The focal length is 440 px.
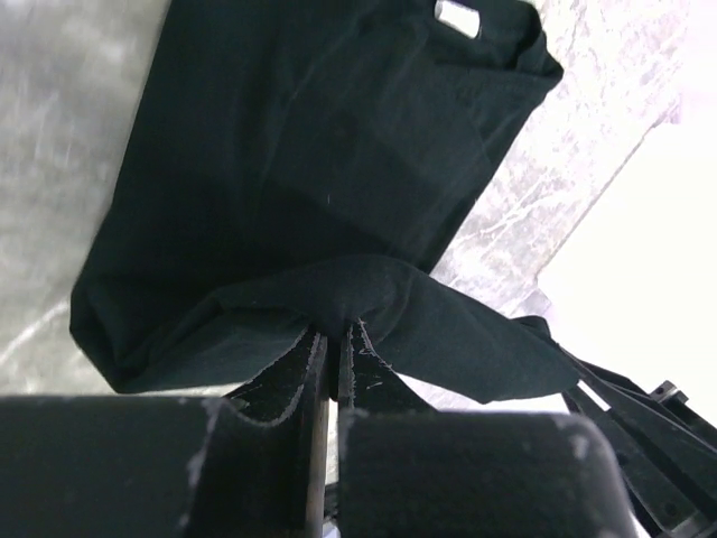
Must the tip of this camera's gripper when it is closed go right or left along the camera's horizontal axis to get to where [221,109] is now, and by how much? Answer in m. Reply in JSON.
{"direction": "left", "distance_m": 0.057}

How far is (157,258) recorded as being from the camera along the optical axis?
0.227m

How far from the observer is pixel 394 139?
0.943 feet

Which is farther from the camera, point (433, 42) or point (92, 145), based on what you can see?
point (433, 42)

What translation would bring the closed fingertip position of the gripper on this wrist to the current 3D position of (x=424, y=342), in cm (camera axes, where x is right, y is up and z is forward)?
(3.7, -1.5, 5.2)

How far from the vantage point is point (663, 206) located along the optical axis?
0.560 meters

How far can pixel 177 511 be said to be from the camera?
30 millimetres

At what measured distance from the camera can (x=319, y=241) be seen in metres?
0.296

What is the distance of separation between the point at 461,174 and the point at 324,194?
14.0 centimetres

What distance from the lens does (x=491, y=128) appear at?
349mm

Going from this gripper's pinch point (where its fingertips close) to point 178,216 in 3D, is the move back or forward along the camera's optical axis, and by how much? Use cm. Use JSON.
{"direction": "forward", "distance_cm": 7.4}

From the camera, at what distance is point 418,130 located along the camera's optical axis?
0.296 meters

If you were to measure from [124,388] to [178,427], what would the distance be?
0.659ft

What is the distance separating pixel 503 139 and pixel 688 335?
372mm

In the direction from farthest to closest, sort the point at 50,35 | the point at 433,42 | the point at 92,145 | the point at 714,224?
the point at 714,224 → the point at 433,42 → the point at 92,145 → the point at 50,35

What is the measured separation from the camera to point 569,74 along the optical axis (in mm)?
387

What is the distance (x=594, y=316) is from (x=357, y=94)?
50.2 centimetres

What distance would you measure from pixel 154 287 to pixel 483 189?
11.22 inches

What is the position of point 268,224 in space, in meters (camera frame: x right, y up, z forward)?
(-0.053, 0.028, 0.263)

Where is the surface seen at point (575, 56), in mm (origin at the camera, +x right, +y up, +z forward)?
(189, 186, 376)

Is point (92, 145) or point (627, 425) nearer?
point (92, 145)

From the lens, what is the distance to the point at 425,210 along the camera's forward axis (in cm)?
35.7

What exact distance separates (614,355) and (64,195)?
623mm

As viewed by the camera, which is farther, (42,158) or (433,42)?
(433,42)

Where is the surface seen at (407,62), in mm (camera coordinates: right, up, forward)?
(29, 122, 254)

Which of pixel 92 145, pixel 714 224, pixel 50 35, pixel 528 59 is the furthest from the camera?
pixel 714 224

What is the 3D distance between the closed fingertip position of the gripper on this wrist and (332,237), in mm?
159
